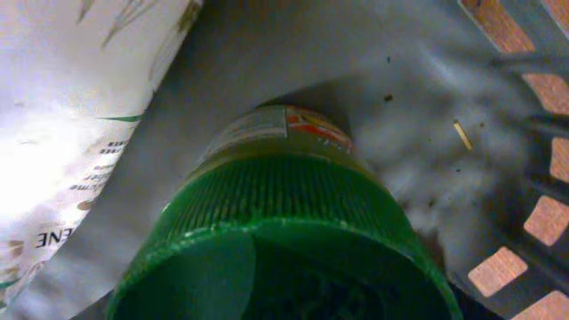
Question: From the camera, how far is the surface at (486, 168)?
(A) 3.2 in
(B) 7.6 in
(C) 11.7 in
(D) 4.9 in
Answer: (D) 4.9 in

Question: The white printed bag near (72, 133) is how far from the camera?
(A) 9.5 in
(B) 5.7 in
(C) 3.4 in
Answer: (C) 3.4 in

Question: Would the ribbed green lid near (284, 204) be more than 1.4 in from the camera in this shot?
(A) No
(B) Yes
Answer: (B) Yes

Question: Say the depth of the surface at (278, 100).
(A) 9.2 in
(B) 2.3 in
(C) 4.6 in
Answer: (C) 4.6 in

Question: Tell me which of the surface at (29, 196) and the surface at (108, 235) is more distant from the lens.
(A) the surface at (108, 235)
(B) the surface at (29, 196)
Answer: (A) the surface at (108, 235)

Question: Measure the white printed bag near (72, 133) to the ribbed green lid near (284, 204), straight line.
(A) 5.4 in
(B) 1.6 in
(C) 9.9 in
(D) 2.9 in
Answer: (D) 2.9 in

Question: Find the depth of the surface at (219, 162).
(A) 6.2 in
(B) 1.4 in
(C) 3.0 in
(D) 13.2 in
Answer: (C) 3.0 in

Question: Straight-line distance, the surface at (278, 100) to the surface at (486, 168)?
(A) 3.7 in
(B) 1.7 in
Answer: (A) 3.7 in

